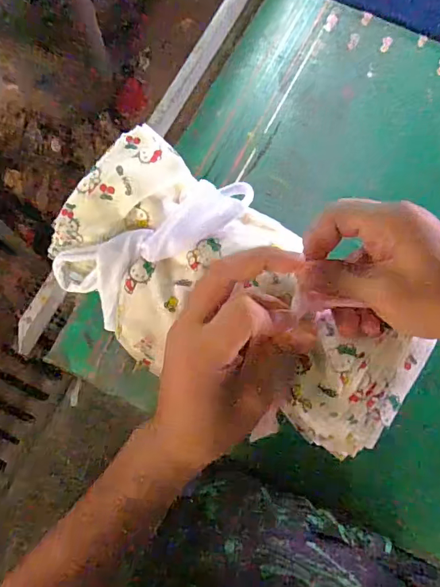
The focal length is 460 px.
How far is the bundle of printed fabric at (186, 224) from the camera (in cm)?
33.9
